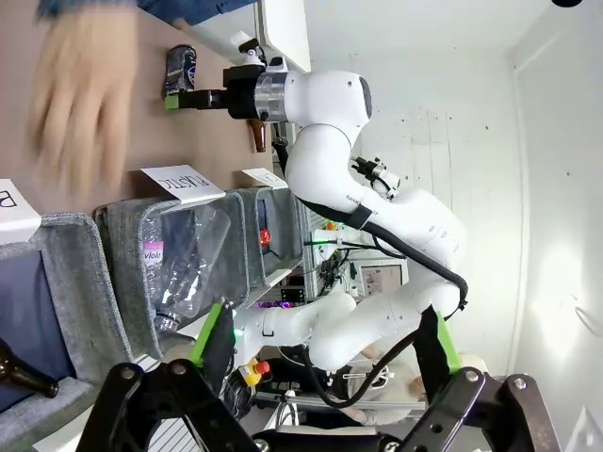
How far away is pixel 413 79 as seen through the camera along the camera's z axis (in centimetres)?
305.5

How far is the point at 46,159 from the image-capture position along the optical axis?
1.117ft

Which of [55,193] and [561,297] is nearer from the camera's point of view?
[55,193]

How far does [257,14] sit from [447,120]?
250.1 cm

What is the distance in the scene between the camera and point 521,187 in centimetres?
284.5

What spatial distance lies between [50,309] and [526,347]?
3631 millimetres

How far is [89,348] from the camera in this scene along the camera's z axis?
352 millimetres

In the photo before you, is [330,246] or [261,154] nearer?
[261,154]

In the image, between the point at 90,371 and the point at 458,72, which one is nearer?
the point at 90,371

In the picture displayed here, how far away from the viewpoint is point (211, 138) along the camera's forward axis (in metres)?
0.73

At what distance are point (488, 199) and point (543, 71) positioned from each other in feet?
4.47

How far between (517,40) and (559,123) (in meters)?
0.95

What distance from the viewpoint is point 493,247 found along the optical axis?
9.937 feet

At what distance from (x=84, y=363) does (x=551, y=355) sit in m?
3.09

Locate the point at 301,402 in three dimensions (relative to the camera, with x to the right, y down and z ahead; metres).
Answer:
(0.002, 0.648, 1.180)

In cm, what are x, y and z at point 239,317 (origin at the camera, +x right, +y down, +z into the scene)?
(-17.8, 25.1, 95.6)

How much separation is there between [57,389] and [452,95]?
353.5 centimetres

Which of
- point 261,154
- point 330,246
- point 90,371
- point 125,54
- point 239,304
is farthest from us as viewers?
point 330,246

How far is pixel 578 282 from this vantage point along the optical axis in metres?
1.84

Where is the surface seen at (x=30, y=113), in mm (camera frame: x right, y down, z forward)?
(-335, -146, 309)

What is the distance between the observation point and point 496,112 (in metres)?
2.83

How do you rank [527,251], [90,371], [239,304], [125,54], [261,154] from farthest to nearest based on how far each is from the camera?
[527,251], [261,154], [239,304], [125,54], [90,371]

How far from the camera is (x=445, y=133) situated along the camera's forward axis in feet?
9.98
